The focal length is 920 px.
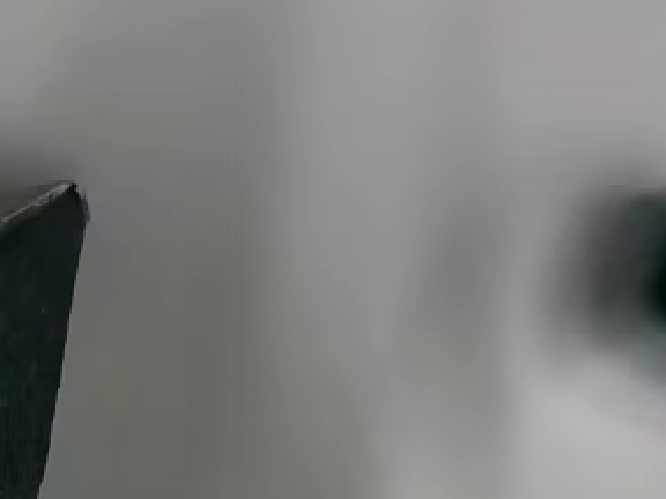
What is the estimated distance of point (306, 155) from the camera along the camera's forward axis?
0.686ft

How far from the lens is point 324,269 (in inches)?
7.77

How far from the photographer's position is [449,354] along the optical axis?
19.4cm

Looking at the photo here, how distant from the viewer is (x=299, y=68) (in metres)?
0.220

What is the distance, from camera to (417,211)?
0.681 ft

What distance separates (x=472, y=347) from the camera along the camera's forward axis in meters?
0.196

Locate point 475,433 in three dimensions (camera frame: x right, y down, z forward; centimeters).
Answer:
(2.8, 3.6, 18.7)

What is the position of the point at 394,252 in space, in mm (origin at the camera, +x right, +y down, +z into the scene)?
(13, 0, 202)

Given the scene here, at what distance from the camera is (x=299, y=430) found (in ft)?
0.588

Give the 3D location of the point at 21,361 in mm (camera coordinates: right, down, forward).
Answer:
(-28, 10, 82)

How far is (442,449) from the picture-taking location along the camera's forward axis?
184 millimetres

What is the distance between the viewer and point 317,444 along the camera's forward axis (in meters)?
0.179
